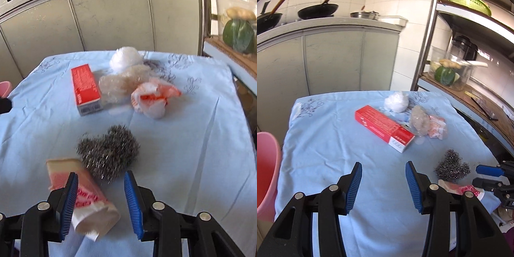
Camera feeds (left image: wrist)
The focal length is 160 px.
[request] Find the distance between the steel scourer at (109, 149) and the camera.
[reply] Estimated at 6.0in.
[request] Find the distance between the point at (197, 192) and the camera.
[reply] Estimated at 6.0in.
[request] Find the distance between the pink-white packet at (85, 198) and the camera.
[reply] Estimated at 5.1in.
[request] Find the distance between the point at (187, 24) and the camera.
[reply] Estimated at 30.4in.
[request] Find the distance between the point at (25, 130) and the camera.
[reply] Estimated at 9.4in.
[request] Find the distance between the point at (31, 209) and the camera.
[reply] Estimated at 2.4in.
